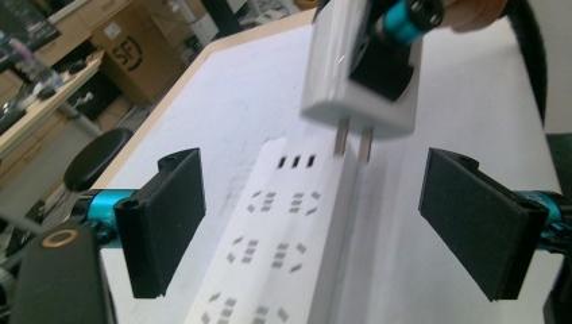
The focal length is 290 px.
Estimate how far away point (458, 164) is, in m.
0.088
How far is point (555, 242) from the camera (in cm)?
7.0
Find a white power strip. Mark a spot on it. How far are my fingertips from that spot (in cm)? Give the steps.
Where the fingertips would meet: pixel (311, 181), depth ~ 11.4 cm
White power strip: pixel (269, 284), depth ~ 18.7 cm
Forward = object depth - fingertip depth = 18.7 - 11.4 = 7.3 cm
Right of the fingertips ~ -2.1 cm
Down from the fingertips ~ 7.1 cm
Distance = sqrt(forward**2 + right**2 + down**2) = sqrt(7.3**2 + (-2.1)**2 + 7.1**2) = 10.4 cm
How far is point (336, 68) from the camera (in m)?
0.175
